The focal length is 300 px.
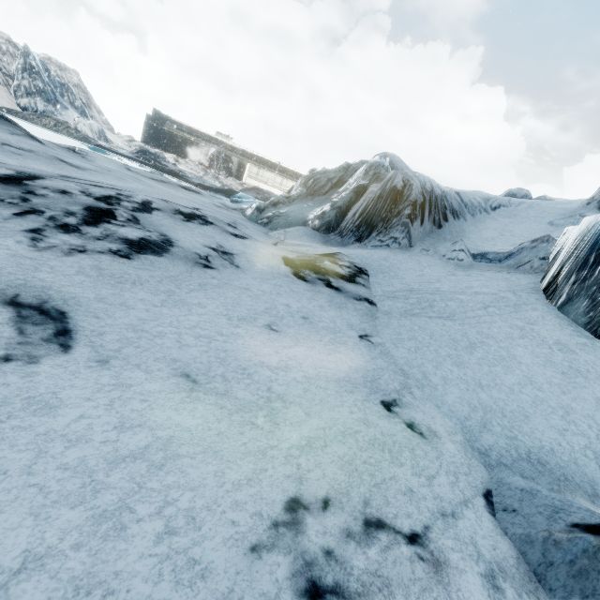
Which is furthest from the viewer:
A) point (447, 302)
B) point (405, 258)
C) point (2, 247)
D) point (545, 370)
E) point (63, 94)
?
point (63, 94)

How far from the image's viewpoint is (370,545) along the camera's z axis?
1.22 metres

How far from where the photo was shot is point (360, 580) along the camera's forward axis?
1.08 metres

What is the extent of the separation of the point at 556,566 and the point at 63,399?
235cm

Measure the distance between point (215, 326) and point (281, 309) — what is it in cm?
102

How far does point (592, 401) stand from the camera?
8.89 ft

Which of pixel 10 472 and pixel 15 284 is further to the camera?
pixel 15 284

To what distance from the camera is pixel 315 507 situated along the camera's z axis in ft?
4.30

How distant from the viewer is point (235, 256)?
14.7 ft

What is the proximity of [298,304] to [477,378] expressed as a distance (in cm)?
208

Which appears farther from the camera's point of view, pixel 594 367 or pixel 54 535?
pixel 594 367

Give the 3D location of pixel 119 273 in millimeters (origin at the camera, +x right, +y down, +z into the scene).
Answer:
(-1638, -242, 2723)

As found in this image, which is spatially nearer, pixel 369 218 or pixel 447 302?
pixel 447 302

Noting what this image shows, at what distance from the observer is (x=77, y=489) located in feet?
3.53

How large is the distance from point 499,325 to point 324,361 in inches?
113

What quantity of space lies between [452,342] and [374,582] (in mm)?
3007

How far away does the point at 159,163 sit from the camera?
1068 inches

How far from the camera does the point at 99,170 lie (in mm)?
9180

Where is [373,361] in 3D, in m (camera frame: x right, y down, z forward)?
(0.73, 0.61, 2.98)

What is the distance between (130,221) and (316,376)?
10.4 ft

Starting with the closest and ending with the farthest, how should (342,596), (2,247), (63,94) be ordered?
(342,596), (2,247), (63,94)

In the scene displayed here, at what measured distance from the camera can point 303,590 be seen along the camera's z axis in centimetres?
100

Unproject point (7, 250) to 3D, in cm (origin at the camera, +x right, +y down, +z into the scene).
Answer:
(-225, -38, 231)
